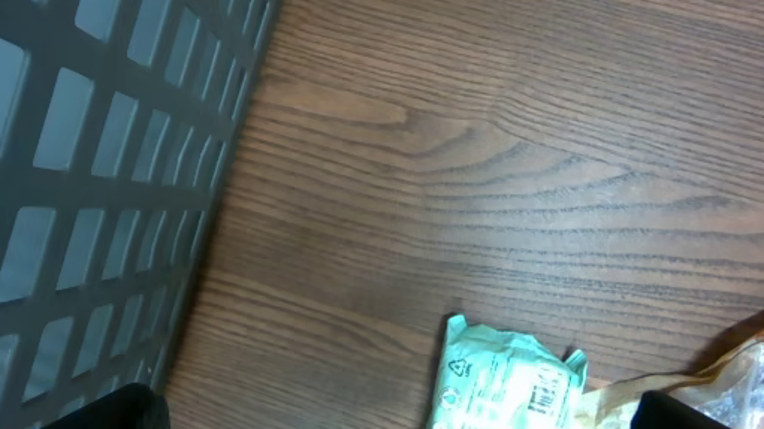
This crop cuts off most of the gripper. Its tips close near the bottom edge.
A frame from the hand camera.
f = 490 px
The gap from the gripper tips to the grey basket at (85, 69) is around 0.12 meters.
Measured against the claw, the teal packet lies right.
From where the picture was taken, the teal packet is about 0.26 meters away.
